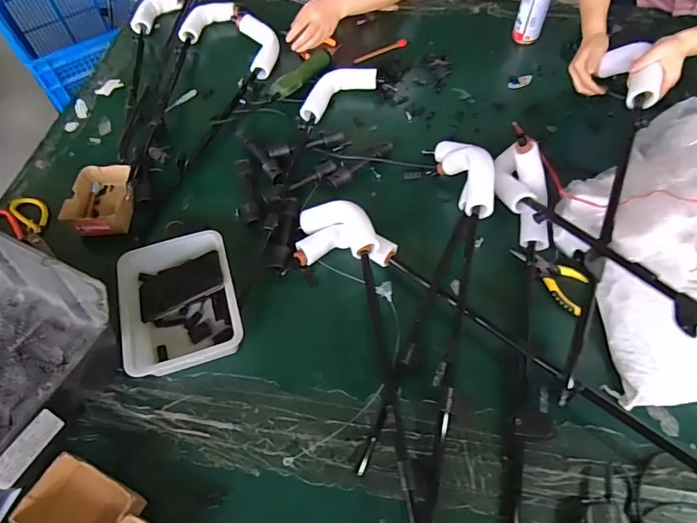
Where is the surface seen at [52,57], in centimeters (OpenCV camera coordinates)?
(-93.4, -64.3, 143.6)

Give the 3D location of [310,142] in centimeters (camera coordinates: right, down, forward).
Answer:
(-8.3, -25.7, 98.1)

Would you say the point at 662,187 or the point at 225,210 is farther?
the point at 225,210

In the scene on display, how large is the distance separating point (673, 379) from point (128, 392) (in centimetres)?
82.6

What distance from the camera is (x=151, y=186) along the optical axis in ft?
3.176

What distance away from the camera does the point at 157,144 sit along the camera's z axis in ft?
3.431

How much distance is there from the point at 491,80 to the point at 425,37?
0.257m

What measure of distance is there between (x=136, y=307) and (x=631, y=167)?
2.786ft

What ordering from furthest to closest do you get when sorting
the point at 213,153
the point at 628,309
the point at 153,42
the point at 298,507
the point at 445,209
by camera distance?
the point at 153,42 > the point at 213,153 > the point at 445,209 > the point at 628,309 > the point at 298,507

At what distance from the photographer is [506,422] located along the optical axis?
2.167 feet

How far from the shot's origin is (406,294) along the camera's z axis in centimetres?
80.4

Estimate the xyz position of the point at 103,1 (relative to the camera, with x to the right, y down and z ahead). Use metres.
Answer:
(-1.184, -1.253, 2.195)

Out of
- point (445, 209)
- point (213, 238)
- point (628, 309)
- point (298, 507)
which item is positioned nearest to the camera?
point (298, 507)

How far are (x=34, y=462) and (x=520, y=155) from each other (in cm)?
91.0

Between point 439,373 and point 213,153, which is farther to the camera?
point 213,153

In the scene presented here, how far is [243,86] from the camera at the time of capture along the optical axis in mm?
1104

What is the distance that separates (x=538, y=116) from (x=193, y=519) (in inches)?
41.31

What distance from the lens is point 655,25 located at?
1.276 m

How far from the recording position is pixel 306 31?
1.050 m

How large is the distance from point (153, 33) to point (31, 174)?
1.760 ft

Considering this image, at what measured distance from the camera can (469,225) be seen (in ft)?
2.611

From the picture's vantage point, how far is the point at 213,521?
0.618m

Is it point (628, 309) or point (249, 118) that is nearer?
point (628, 309)
